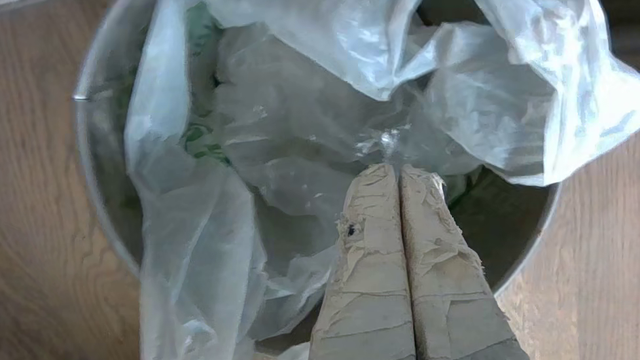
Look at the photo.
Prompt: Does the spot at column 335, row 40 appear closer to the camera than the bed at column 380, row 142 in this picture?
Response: Not found

